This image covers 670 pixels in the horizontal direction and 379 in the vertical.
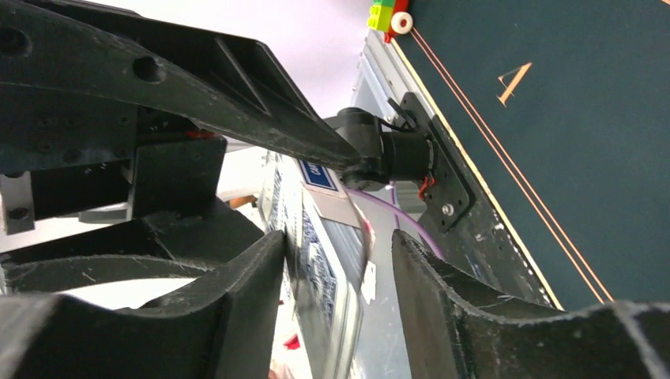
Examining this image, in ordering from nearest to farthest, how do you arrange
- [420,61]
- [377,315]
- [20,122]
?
[20,122], [420,61], [377,315]

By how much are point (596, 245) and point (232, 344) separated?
279mm

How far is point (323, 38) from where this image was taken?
1.950 ft

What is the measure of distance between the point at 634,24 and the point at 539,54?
0.236 ft

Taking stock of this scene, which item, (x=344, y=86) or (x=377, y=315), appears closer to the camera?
(x=377, y=315)

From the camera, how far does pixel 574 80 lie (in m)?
0.265

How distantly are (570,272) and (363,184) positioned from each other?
214 mm

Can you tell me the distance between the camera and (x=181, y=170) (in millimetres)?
174

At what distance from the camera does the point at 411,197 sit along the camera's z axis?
49.8 cm

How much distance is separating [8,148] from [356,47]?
0.585 meters

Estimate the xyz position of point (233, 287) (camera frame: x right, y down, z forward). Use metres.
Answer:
(-0.026, 0.023, 0.084)

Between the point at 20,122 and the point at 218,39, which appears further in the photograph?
the point at 218,39

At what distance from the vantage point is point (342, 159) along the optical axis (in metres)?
0.133

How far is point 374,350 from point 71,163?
0.596 metres

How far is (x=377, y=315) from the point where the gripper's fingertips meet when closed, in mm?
497

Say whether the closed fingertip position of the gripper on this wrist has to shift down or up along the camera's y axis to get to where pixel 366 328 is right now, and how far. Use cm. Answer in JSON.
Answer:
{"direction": "down", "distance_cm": 23.0}

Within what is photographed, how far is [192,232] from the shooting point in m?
0.171

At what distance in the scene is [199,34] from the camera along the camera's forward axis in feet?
0.453

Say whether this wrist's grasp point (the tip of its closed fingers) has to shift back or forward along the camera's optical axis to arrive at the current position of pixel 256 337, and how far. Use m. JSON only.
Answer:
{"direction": "back", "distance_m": 0.056}

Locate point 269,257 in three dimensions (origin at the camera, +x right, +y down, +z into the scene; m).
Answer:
(-0.023, 0.020, 0.110)

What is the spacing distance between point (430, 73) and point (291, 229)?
386 mm

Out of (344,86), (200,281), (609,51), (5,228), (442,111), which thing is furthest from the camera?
(344,86)

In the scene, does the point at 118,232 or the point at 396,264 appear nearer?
the point at 396,264

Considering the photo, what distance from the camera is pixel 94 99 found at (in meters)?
0.127

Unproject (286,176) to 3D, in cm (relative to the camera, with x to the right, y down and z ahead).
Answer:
(-2.1, -0.7, 13.4)

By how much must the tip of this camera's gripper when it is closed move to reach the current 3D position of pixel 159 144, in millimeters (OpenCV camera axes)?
(-82, -49, 8)

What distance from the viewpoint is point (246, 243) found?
17.6 centimetres
